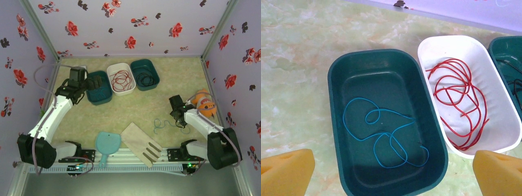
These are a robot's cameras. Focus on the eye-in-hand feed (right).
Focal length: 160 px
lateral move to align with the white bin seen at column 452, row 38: 5.0 in right
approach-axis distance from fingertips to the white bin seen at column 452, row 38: 11.9 in
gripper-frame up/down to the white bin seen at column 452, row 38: 0.6 in up
